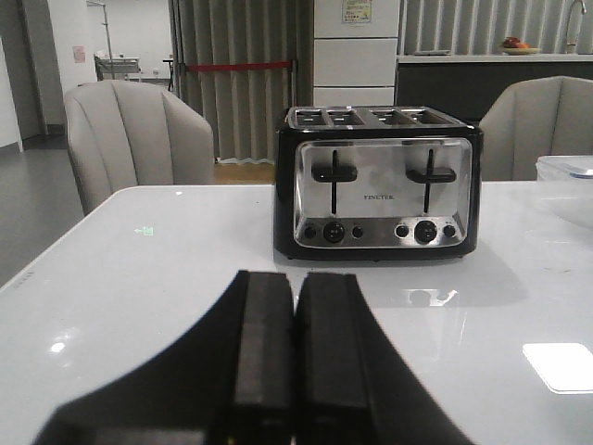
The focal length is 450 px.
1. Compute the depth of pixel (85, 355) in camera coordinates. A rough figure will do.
42 cm.
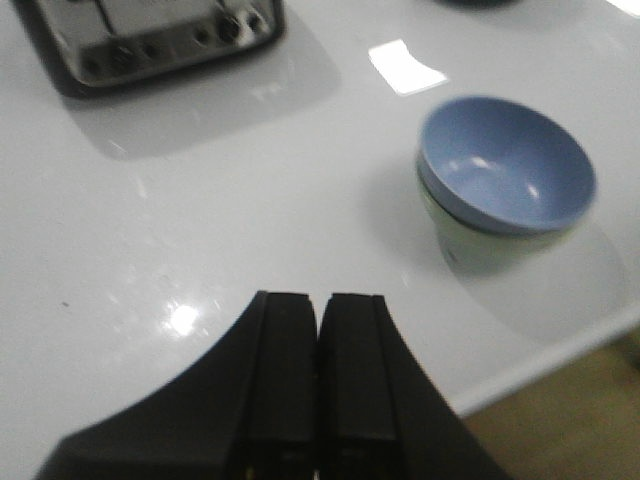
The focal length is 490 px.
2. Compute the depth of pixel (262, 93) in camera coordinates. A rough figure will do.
55 cm.
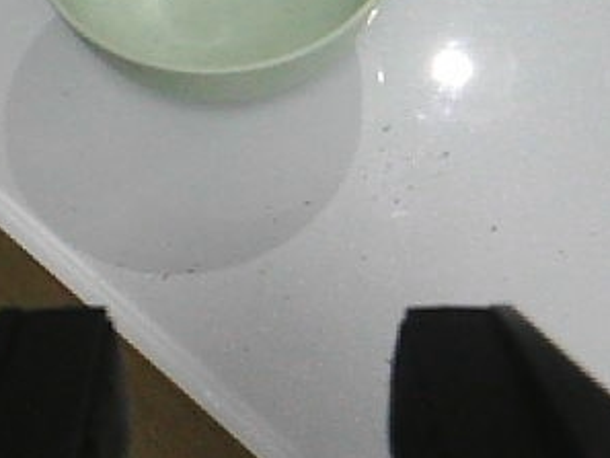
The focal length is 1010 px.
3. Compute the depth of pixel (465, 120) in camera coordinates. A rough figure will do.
38 cm.
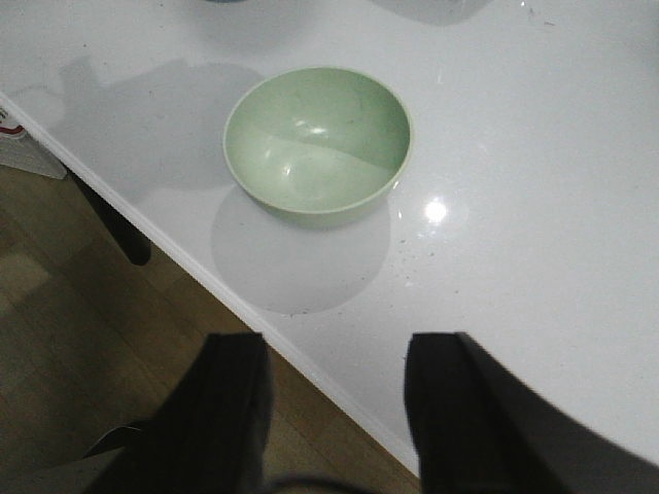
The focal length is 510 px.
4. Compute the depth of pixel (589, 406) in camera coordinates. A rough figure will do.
32 cm.
